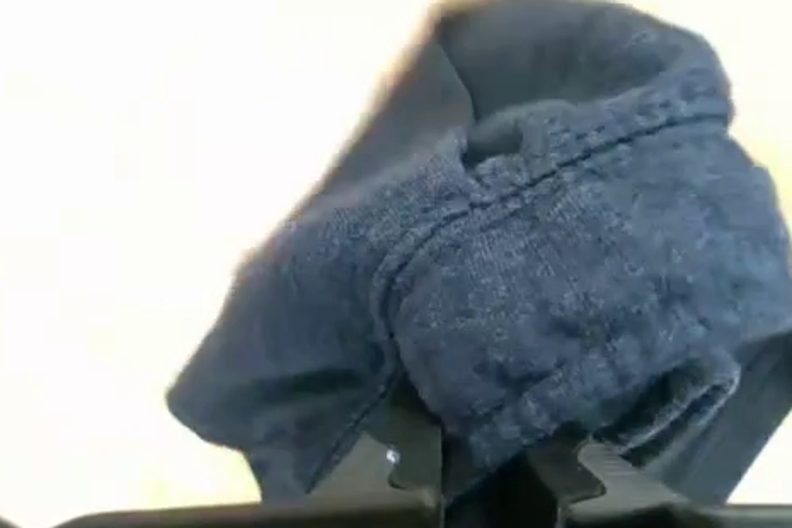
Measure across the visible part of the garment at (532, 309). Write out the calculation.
Physical size ≈ 17.5 cm
Opposite edges: (344, 157), (711, 454)
Size in the image = √((711 - 344)² + (454 - 157)²) = 472 px
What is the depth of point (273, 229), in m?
0.211
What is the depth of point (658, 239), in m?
0.099
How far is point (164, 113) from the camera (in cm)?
20.6
